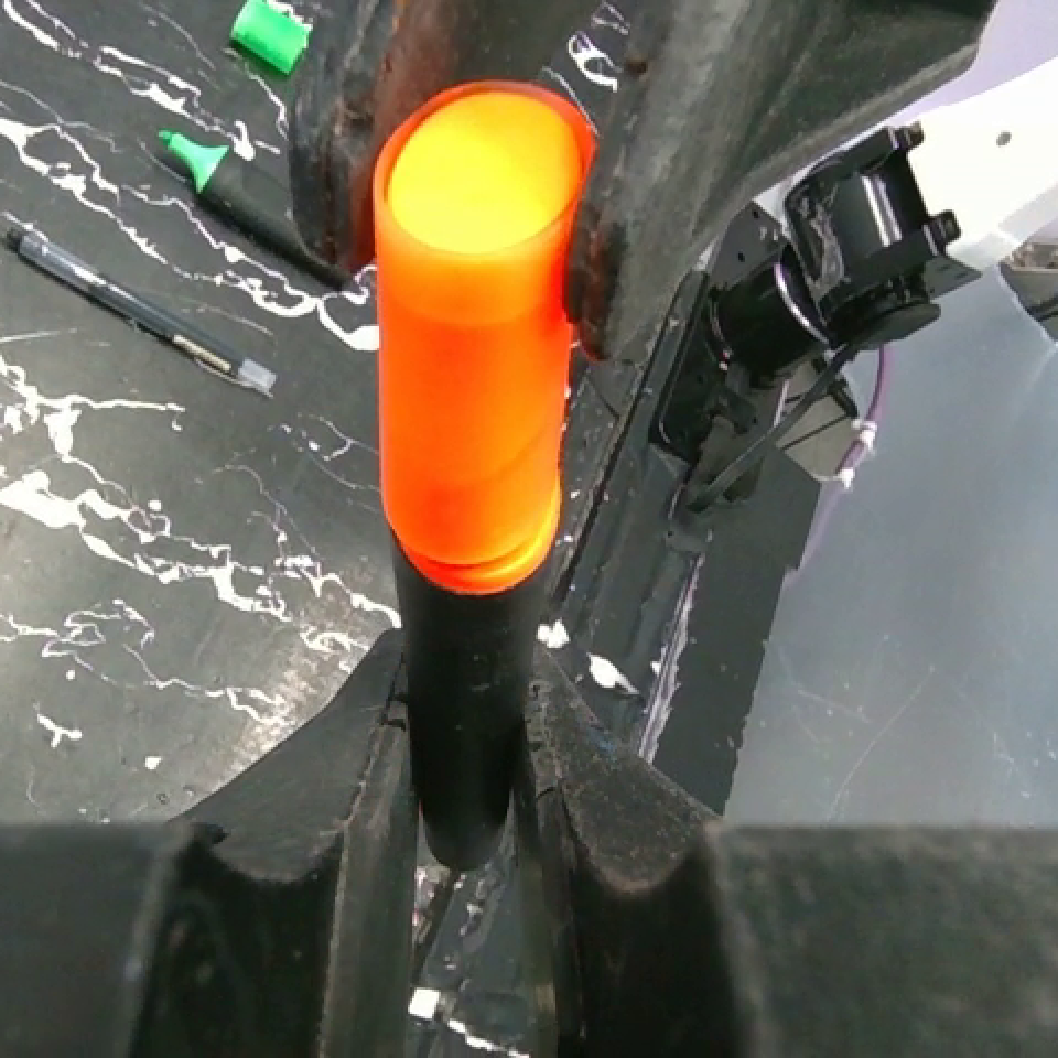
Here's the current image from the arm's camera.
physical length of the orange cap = 4 cm.
